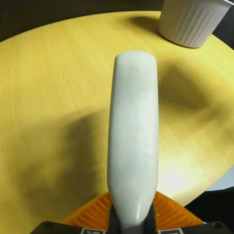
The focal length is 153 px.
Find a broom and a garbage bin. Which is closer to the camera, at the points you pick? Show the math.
Broom: pixel (133, 138), depth ~ 10.6 cm
Garbage bin: pixel (192, 14), depth ~ 29.1 cm
Depths: 10.6 < 29.1
Closer: broom
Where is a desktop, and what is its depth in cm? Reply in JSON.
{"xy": [27, 138], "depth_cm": 21.8}
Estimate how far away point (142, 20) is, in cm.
46.9
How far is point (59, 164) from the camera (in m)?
0.21
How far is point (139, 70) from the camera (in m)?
0.12
